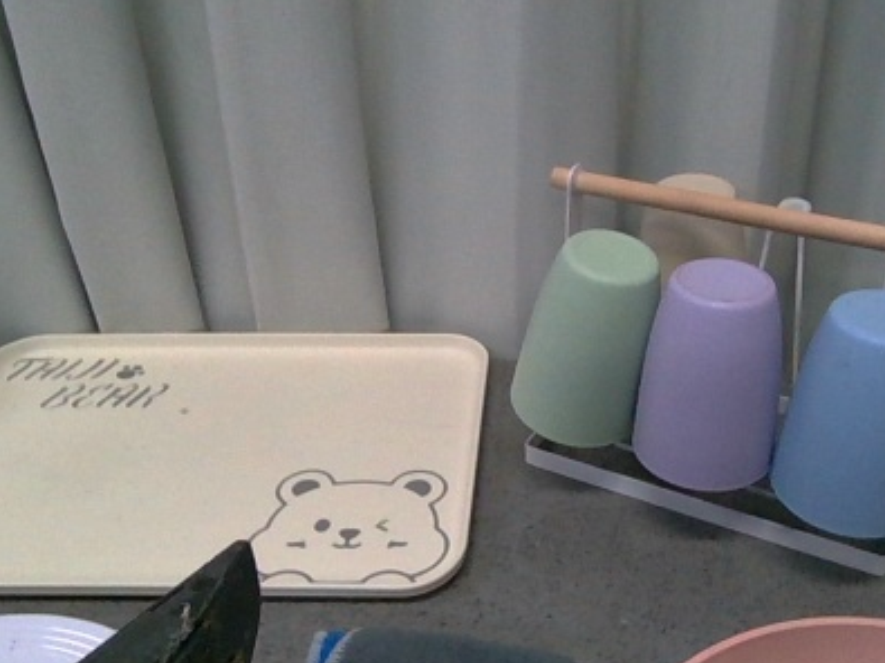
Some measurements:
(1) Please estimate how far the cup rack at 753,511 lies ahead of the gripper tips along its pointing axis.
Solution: 32.1 cm.
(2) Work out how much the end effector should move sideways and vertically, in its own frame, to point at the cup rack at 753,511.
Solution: Right: 11.5 cm, down: 25.6 cm.
